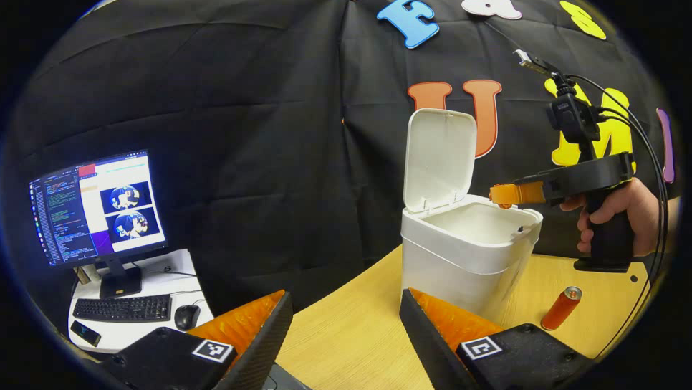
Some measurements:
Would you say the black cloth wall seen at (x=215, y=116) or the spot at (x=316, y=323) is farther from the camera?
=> The black cloth wall seen at (x=215, y=116)
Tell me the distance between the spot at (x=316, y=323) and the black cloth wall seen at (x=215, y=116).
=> 73.0 cm
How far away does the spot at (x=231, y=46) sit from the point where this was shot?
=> 54.5 cm
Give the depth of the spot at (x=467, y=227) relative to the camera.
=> 44.4 cm
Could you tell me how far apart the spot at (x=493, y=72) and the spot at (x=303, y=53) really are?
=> 65.7 cm
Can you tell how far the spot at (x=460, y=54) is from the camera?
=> 53.6 cm
